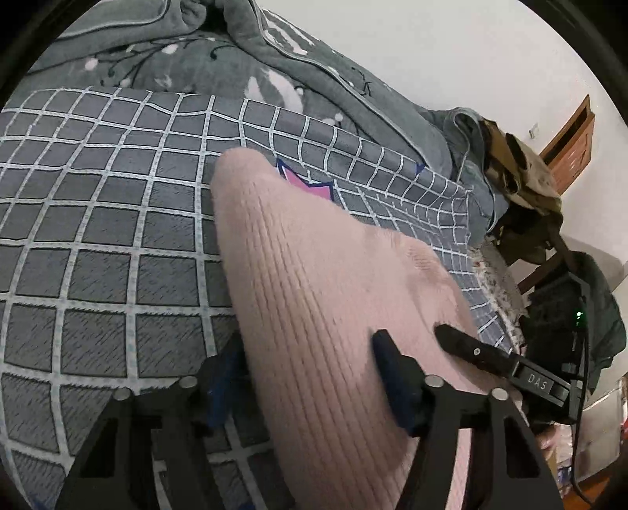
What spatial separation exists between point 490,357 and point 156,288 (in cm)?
21.6

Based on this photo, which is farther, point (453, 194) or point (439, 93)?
point (439, 93)

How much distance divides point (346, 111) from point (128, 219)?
331 millimetres

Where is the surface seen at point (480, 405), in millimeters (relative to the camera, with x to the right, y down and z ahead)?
(62, 48, 62)

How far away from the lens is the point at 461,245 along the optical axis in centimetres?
46.7

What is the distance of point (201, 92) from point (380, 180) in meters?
0.29

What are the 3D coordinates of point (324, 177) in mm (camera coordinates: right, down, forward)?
(18, -120, 287)

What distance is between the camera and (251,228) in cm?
11.8

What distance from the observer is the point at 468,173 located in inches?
17.55

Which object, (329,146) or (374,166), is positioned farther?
(374,166)

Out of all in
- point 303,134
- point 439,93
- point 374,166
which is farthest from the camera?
point 439,93

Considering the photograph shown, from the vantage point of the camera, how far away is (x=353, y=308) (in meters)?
0.11

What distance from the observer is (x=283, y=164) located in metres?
0.24

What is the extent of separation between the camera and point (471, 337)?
0.15m

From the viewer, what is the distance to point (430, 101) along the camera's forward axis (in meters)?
0.61

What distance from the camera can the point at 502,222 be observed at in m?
0.68

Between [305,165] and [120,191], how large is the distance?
8.49 inches

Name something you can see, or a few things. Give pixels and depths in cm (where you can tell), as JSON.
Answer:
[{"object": "grey checked blanket", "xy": [98, 235]}, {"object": "crumpled grey quilt", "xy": [188, 59]}, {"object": "pink ribbed knit garment", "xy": [314, 267], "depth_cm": 11.2}]
